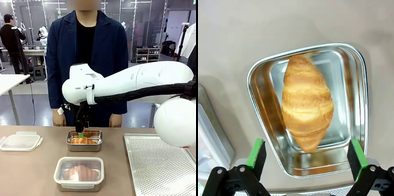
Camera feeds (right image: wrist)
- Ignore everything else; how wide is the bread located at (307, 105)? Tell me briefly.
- Roughly 6.6 cm.
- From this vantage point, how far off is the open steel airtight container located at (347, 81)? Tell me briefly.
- Estimated at 19.7 cm.
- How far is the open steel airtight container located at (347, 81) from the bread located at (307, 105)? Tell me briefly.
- It's about 6.9 cm.
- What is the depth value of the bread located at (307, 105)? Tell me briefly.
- Roughly 16.9 cm.
